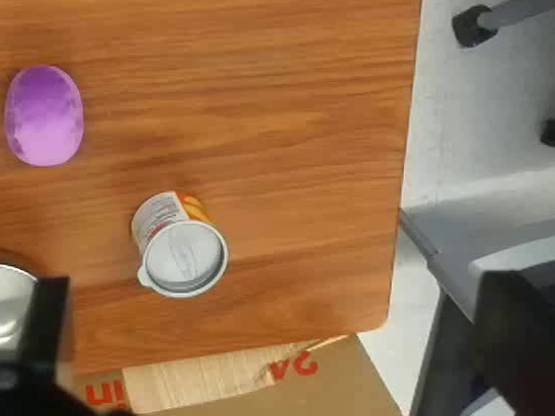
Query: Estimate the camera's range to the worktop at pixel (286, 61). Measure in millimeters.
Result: Close to 572 mm.
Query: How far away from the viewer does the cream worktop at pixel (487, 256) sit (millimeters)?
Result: I can't spot any cream worktop.
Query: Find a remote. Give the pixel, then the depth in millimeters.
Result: I don't see a remote.
